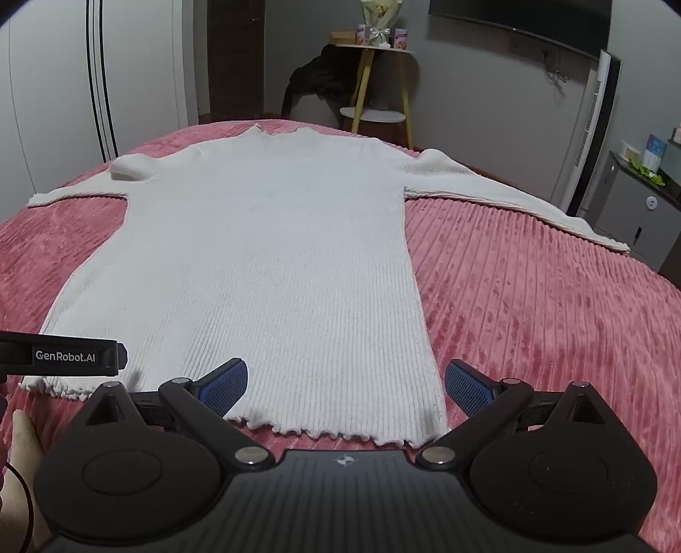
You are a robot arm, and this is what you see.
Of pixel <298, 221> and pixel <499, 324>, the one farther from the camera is pixel <298, 221>.
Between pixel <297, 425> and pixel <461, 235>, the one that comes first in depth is pixel <297, 425>.
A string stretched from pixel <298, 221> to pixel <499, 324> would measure 250 mm.
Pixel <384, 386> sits 215 mm from the camera.
